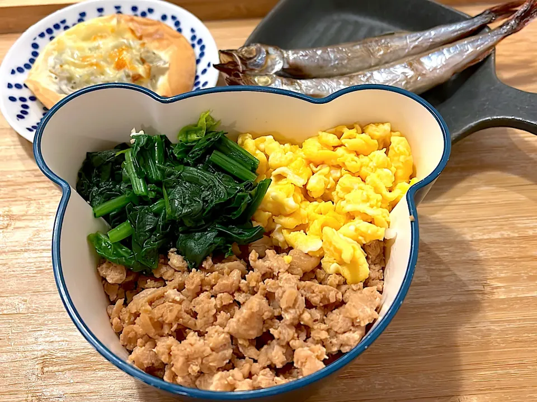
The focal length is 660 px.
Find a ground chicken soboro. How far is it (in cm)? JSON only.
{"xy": [241, 317], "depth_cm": 23.6}
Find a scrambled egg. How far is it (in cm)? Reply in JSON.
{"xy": [333, 191], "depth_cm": 27.4}
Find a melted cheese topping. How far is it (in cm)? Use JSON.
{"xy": [103, 57], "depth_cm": 34.6}
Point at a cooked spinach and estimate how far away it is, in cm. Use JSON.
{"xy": [172, 195], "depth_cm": 26.1}
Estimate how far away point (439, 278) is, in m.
0.30
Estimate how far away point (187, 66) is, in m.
0.35
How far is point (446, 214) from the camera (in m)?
0.32
